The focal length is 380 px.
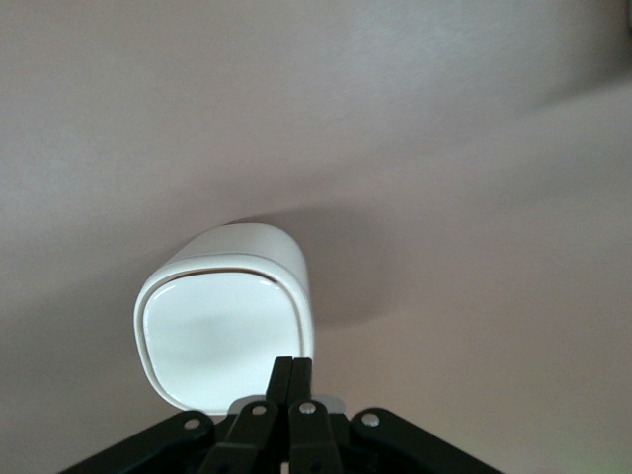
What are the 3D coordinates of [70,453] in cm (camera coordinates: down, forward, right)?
(27.0, 47.1, -31.2)

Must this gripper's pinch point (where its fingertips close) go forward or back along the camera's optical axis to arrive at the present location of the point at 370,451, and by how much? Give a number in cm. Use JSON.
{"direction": "back", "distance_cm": 5.7}

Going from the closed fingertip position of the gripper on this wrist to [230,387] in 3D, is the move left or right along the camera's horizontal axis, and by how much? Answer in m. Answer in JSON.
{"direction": "left", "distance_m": 0.058}

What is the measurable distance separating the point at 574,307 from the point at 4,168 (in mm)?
623

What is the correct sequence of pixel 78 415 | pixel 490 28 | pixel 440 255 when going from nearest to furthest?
pixel 490 28 → pixel 440 255 → pixel 78 415

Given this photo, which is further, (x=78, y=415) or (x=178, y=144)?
(x=78, y=415)

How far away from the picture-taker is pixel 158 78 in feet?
1.152

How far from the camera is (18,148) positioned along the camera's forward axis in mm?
366

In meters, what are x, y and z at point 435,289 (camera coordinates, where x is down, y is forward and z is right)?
(0.058, 0.421, 0.128)

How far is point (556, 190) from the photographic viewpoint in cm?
39.2

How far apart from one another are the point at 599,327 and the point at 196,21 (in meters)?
0.541

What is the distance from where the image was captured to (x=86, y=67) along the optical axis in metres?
0.347

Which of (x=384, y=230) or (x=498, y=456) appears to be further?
(x=498, y=456)

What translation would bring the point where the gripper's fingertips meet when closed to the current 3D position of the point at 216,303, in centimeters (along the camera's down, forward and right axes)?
(-0.7, 11.2, -6.3)

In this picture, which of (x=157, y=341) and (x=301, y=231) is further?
(x=301, y=231)

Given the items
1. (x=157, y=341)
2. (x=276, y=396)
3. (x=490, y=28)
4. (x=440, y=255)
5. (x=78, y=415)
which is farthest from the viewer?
(x=78, y=415)

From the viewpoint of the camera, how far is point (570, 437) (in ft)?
1.595

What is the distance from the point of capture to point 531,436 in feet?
1.588

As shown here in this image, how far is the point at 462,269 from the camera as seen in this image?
0.415 metres

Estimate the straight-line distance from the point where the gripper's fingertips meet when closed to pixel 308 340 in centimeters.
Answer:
13.3

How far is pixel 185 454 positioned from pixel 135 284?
354mm

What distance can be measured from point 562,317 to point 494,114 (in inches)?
9.79

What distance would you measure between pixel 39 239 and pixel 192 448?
39.7 centimetres

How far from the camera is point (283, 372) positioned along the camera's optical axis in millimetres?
137

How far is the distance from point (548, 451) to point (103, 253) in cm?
59.6

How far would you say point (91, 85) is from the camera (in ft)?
1.153

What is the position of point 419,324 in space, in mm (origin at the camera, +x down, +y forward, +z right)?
(99, 433, 112)
